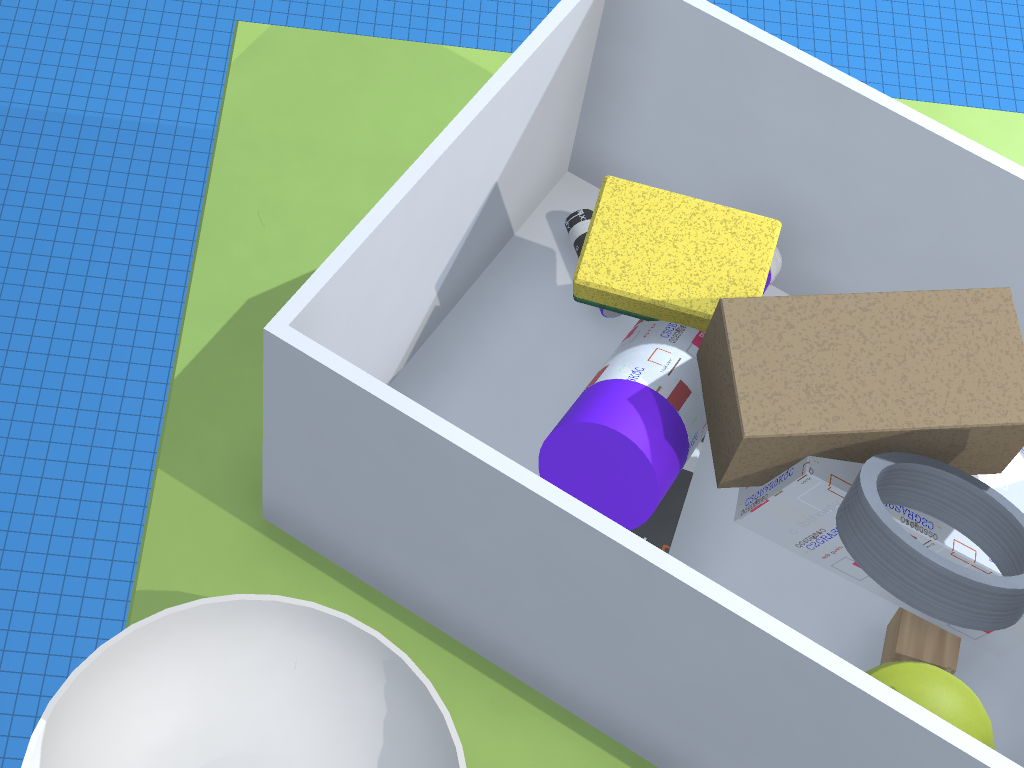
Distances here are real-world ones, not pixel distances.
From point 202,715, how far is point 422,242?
252mm

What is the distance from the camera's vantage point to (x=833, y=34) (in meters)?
2.085

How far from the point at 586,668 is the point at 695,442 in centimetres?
11.8

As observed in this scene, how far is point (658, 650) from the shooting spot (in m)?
0.805

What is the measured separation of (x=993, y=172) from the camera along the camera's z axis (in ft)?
2.967

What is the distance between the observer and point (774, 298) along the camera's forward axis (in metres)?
0.836

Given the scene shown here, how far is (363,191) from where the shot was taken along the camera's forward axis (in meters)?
1.062

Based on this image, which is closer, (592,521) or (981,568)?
(592,521)

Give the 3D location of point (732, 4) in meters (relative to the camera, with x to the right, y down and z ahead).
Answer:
(0.252, -0.434, 2.093)

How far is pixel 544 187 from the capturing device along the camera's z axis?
105.8 cm

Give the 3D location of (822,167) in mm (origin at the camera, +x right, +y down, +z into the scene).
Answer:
(164, -114, 967)

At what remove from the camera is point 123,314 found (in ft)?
5.784

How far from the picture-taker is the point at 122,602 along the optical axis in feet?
5.243

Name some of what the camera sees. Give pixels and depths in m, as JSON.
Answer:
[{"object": "bottle", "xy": [633, 423], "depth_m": 0.831}, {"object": "box", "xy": [862, 380], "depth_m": 0.822}]

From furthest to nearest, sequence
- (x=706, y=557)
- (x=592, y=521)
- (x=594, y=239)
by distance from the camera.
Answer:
(x=706, y=557)
(x=594, y=239)
(x=592, y=521)

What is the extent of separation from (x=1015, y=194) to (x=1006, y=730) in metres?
0.268

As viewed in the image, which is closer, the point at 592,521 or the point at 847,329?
the point at 592,521

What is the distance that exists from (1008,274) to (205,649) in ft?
1.473
